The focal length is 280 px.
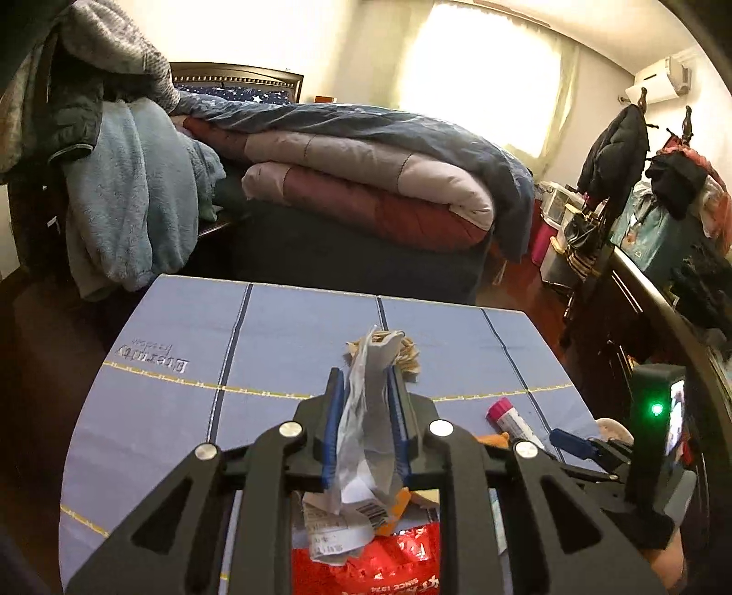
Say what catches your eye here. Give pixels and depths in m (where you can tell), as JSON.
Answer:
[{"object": "crumpled brown paper ball", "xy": [403, 354]}, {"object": "blue tablecloth", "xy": [182, 347], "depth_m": 0.233}, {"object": "thin greyish-white plastic bag", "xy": [366, 412], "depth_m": 0.106}, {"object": "red wrapper", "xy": [393, 563]}]

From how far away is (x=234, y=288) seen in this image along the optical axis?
1.054ft

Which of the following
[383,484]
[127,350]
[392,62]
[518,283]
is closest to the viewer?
[383,484]

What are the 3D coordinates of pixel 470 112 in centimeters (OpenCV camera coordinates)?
(104.6, -195.6, 224.6)

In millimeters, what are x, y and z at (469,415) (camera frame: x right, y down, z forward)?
(100, 109, 249)

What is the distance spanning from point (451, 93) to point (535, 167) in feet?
3.77

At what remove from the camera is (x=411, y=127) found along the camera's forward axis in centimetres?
44.4

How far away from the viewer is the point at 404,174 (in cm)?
44.8

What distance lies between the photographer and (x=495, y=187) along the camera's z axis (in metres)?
0.42

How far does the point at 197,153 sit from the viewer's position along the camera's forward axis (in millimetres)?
444

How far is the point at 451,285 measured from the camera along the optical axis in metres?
0.50

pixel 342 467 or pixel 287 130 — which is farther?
pixel 287 130

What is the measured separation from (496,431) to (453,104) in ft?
10.09

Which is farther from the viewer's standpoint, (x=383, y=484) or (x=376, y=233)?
(x=376, y=233)

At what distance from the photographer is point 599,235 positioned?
1246mm

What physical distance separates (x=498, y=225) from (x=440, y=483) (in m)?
0.51

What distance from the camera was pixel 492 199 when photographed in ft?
1.41

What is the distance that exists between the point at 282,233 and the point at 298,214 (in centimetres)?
6.8
